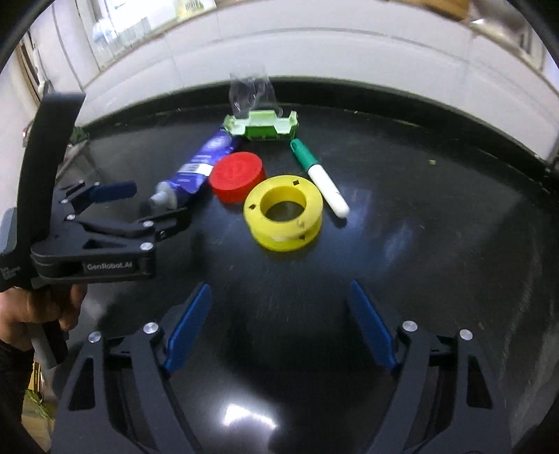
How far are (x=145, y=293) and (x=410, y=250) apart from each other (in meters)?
0.203

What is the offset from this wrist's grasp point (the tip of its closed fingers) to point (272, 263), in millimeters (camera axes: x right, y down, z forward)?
(-6, -14, 13)

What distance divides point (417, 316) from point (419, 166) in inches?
5.73

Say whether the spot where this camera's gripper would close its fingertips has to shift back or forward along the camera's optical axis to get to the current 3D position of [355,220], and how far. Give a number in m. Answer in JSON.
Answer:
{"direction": "forward", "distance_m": 0.022}

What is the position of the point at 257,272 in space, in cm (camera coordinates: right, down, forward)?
(-1.5, 2.8, 14.0)

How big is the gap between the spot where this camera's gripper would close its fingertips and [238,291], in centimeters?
2.9

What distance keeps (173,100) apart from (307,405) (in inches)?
17.96

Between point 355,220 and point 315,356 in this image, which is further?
point 355,220

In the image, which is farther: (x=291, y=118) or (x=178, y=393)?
(x=291, y=118)

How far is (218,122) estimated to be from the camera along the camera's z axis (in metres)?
0.264

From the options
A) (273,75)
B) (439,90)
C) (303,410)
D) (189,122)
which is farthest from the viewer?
(189,122)

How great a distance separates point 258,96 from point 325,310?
0.229 m

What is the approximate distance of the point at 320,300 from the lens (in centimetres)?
12.5

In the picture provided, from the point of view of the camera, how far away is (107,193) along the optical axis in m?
0.154

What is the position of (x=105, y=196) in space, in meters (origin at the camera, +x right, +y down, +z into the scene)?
(-0.166, -0.032, 0.153)

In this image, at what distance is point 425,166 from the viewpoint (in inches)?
6.86

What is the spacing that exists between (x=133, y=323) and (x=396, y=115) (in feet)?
1.163

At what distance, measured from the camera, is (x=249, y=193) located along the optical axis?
17.2 centimetres

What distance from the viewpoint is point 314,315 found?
0.395 feet

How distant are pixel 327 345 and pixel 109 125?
69.9cm

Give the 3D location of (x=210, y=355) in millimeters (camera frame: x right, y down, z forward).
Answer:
(-43, 79, 113)

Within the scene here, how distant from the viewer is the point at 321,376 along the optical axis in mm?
100

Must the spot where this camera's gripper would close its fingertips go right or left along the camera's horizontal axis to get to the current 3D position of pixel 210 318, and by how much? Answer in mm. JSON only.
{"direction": "left", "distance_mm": 46}

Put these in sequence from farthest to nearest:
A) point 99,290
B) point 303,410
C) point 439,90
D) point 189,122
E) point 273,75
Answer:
point 189,122 > point 273,75 > point 439,90 > point 99,290 > point 303,410

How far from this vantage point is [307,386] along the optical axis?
9.8cm

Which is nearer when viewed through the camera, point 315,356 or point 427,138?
point 315,356

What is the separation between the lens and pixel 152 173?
0.223 meters
